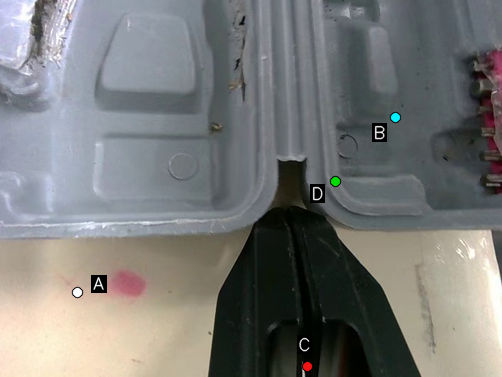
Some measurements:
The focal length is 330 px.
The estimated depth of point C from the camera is 64 mm.
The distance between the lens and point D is 80 mm.
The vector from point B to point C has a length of 79 mm.
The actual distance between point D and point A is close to 75 mm.
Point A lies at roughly 91 mm from the camera.
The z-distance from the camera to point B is 106 mm.
